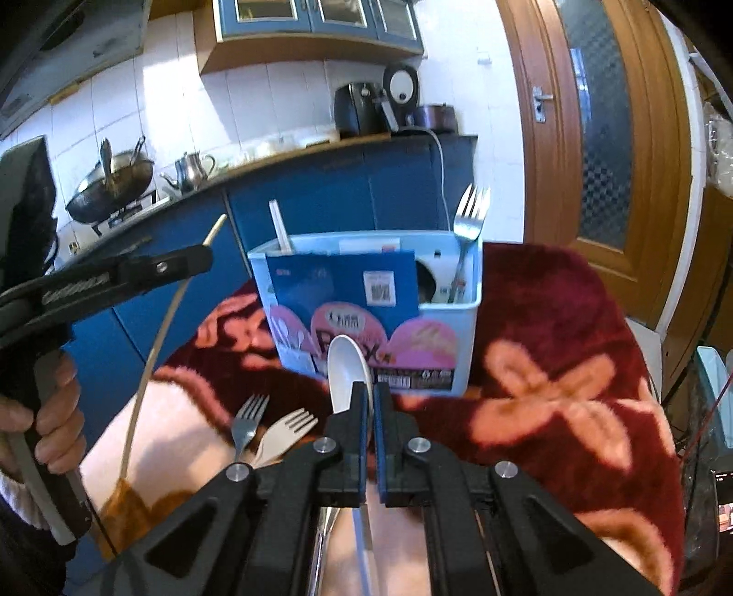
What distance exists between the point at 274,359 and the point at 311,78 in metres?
1.409

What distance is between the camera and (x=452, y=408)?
0.655 ft

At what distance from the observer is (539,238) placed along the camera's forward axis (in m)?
1.223

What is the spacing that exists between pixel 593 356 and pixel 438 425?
0.574 feet

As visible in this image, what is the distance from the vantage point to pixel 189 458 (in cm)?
18.4

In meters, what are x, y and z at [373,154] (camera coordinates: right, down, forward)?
(0.022, -0.493, 0.876)

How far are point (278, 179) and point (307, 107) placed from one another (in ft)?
2.483

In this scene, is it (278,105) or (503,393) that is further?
(278,105)

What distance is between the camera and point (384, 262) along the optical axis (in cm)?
17.7

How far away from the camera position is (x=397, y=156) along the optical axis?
37.41 inches

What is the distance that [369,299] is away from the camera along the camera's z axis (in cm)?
19.2

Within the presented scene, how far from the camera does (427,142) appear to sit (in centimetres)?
103.0

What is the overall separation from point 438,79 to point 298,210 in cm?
119.0

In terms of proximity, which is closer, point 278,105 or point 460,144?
point 278,105

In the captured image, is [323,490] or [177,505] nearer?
[323,490]

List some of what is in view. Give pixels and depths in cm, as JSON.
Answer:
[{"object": "blue box", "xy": [464, 330], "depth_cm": 18.8}]

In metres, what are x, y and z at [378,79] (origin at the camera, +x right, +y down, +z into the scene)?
(0.067, -1.299, 1.300)

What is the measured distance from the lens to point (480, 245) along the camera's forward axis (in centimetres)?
19.5
